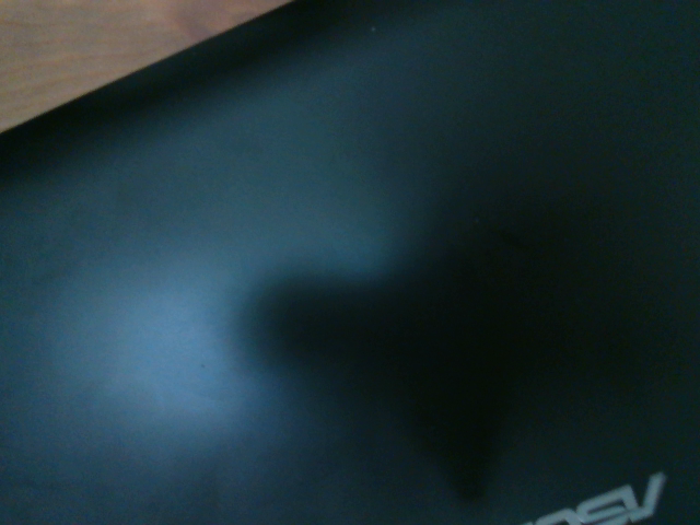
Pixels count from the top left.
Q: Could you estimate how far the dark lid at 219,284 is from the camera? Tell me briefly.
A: 18.9 centimetres.
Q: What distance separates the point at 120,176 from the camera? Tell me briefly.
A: Estimated at 18.7 centimetres.
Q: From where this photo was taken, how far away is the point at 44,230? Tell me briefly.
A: Estimated at 18.9 centimetres.
